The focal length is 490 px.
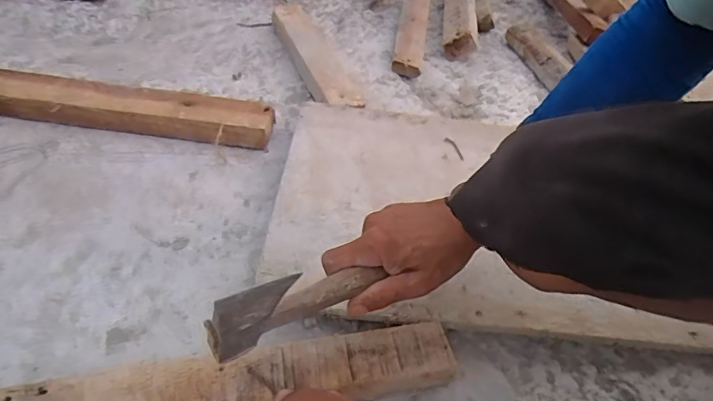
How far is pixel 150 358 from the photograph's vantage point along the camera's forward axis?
1.594 ft

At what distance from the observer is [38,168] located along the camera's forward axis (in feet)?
2.200

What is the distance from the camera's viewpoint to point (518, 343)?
50.1 centimetres

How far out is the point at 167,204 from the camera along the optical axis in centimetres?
62.2

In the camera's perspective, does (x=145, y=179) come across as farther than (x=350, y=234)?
Yes

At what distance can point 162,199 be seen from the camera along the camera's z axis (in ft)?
2.049

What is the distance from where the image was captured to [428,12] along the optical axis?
41.44 inches

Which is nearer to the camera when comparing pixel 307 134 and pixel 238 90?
pixel 307 134

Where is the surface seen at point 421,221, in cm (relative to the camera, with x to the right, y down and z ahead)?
(5.6, 1.8, 41.3)

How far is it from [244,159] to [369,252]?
352mm

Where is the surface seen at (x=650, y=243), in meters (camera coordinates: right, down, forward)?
(0.174, 0.025, 0.280)

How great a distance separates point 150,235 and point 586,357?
0.501 metres

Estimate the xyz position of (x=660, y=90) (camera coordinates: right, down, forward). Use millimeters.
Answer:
(241, -87, 377)

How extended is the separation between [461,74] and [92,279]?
26.32 inches

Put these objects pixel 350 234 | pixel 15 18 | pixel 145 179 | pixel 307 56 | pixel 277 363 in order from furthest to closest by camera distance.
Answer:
pixel 15 18, pixel 307 56, pixel 145 179, pixel 350 234, pixel 277 363

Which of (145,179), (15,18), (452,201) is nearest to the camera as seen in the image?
(452,201)

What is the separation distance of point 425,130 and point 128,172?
1.303 ft

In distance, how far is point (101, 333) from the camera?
50.6 centimetres

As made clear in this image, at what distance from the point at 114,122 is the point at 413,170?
1.391 feet

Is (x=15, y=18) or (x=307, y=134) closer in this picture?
(x=307, y=134)

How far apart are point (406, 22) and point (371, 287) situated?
701mm

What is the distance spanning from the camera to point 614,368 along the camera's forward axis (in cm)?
48.7

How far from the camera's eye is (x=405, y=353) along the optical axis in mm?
454
